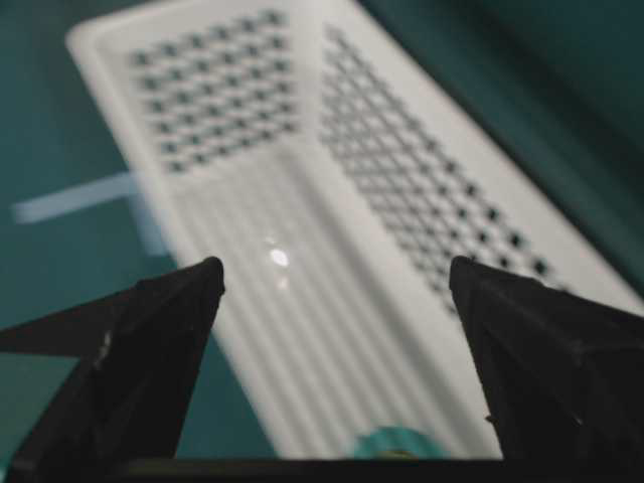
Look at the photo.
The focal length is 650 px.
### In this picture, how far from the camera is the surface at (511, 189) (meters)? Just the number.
0.270

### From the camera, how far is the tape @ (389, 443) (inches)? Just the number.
12.8

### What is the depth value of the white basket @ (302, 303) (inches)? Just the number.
14.7

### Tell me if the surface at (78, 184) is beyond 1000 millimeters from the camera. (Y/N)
N

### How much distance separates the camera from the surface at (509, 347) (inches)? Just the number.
4.7

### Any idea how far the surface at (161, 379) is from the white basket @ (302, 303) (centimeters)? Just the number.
24.8

